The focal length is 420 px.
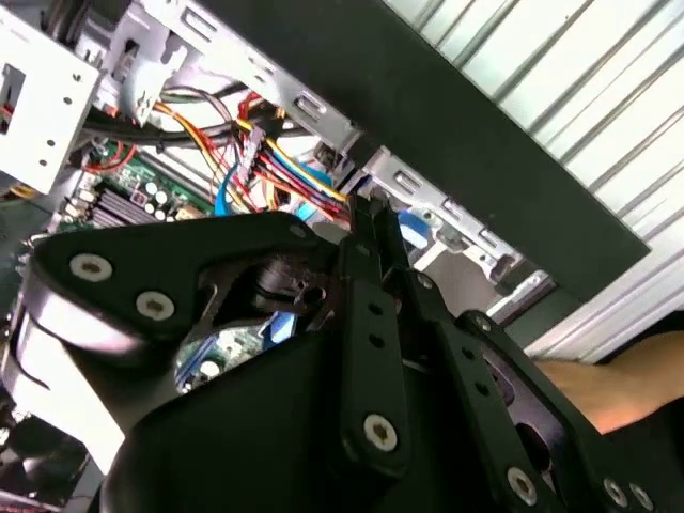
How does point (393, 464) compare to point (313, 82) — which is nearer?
point (393, 464)

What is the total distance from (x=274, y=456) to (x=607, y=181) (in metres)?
0.379

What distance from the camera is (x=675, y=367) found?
0.428 meters

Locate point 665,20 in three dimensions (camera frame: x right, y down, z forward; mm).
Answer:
(221, -159, 286)

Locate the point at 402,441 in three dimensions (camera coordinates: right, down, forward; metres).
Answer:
(0.009, 0.029, 0.064)

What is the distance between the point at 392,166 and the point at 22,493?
378 millimetres

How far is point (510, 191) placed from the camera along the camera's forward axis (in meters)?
0.164

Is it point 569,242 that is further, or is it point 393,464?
point 569,242

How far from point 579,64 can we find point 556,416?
11.62 inches

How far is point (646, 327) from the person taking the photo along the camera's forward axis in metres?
0.431

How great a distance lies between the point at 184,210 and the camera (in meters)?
0.330

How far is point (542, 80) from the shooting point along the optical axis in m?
0.306

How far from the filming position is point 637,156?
0.337m

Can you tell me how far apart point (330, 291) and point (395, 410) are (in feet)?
0.141

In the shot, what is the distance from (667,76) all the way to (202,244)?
366 millimetres

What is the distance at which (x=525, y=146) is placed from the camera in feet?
0.506

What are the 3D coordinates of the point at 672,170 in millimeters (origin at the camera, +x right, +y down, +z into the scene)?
(272, -69, 343)

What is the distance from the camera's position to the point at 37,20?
0.150m

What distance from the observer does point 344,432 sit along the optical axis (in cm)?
6.1

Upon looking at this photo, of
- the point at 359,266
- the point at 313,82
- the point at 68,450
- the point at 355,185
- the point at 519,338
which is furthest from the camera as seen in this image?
the point at 68,450

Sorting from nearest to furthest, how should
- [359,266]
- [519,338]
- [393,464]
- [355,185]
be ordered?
[393,464] → [359,266] → [519,338] → [355,185]

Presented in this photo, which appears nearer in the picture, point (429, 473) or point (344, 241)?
point (429, 473)

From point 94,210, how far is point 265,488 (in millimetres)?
337
